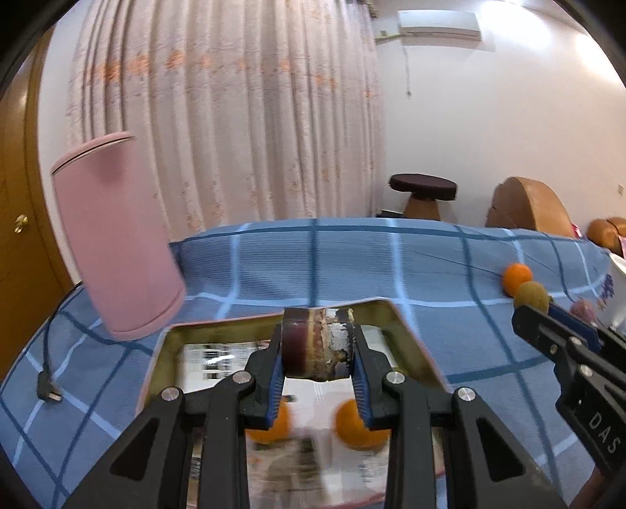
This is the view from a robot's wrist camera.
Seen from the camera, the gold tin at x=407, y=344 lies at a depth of 17 cm.
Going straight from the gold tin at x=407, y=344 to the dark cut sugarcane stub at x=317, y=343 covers 11 cm.
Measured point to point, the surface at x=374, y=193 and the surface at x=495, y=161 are 135 cm apart.
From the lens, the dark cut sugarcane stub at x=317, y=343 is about 9 cm away.
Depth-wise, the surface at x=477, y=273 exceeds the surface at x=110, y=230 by 10 cm.
